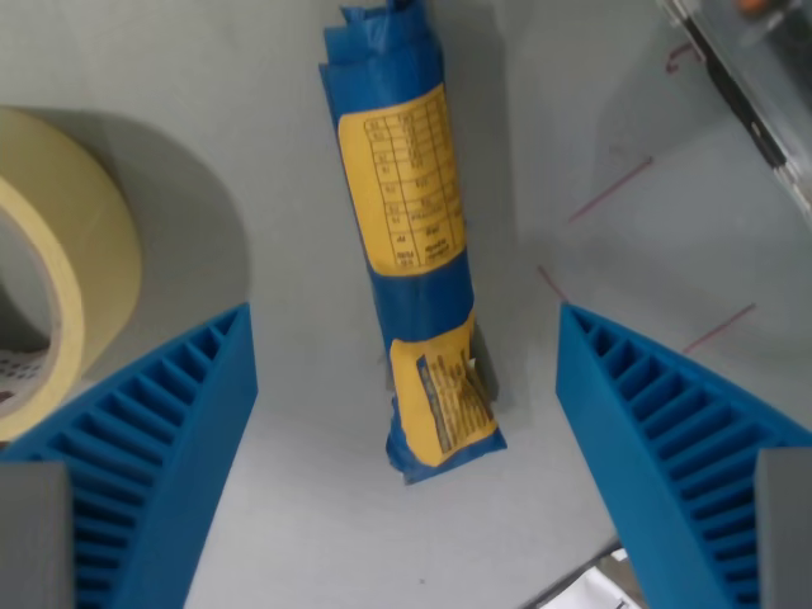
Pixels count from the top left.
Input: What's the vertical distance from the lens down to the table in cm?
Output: 24.7 centimeters
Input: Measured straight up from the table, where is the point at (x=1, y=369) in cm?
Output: 2.0 centimeters
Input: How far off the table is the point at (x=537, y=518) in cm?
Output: 0.0 centimeters
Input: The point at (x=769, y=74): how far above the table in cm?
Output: 1.7 centimeters
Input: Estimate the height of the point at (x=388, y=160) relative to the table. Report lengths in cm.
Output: 3.2 centimeters
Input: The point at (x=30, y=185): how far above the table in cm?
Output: 4.5 centimeters
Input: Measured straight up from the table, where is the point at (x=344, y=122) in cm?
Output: 2.5 centimeters
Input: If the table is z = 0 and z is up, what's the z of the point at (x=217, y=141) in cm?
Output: 0.0 centimeters
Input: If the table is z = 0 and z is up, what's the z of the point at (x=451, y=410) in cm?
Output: 3.2 centimeters
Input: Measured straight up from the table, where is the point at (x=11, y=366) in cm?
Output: 1.8 centimeters
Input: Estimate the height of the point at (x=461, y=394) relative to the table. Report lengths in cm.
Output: 3.1 centimeters
